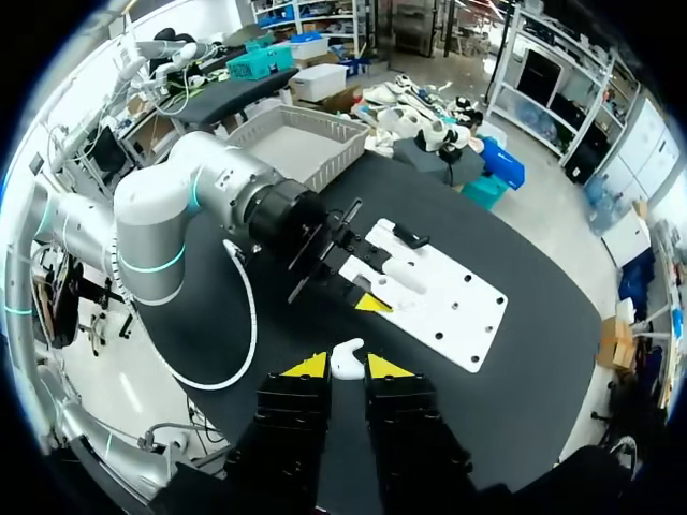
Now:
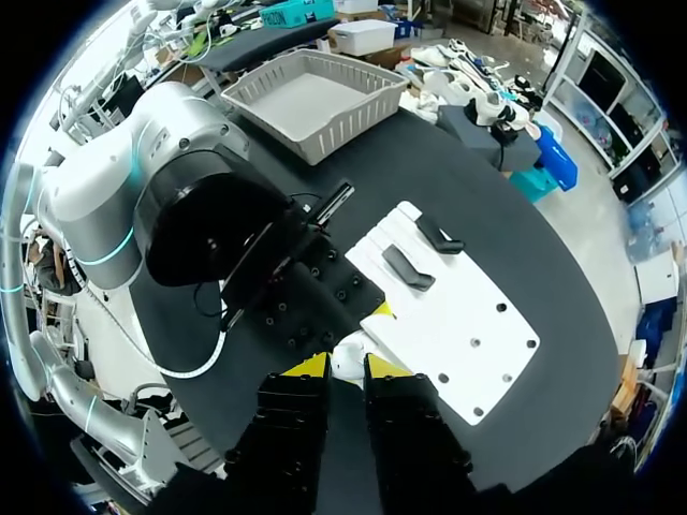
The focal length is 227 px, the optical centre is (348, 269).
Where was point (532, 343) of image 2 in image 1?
[501, 300]
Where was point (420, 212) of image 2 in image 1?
[394, 224]
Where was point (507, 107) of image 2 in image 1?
[450, 131]
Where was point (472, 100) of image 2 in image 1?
[420, 131]
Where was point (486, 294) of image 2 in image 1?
[454, 270]
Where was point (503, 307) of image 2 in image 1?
[469, 277]
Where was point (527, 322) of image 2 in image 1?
[492, 285]
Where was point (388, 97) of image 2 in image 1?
[357, 143]
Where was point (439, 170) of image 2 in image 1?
[402, 192]
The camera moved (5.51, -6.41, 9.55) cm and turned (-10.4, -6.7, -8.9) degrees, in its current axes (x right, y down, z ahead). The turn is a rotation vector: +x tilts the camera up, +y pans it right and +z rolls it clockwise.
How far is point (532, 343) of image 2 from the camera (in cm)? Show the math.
Same point in image 1: (501, 300)
Lens distortion: too large to triangulate
Depth by eye ≈ 22.7 cm
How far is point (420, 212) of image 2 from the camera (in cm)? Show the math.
Same point in image 1: (394, 224)
Lens distortion: small
Without the rotation = (394, 224) rotated by (10.4, 6.7, 8.9) degrees = (436, 188)
Disparity in y = 188 − 212 = -24 px
Pixels from centre = 188 − 269 = -81 px
Depth = (focal length × move down − pixels from centre × move ahead) ÷ disparity = (227 × (-6.41) − (-81) × 9.55) ÷ (-24) = (-1455.07 − (-773.55)) ÷ (-24) = -681.52 ÷ (-24) = 28.4 cm
